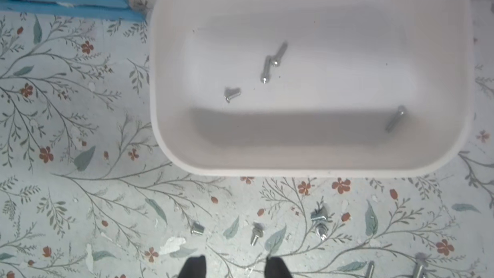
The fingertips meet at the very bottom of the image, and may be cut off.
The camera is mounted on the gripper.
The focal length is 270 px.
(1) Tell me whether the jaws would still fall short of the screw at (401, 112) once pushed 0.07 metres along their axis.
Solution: Yes
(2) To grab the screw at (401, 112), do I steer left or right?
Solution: right
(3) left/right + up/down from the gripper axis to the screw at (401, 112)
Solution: Right by 0.159 metres, then down by 0.021 metres
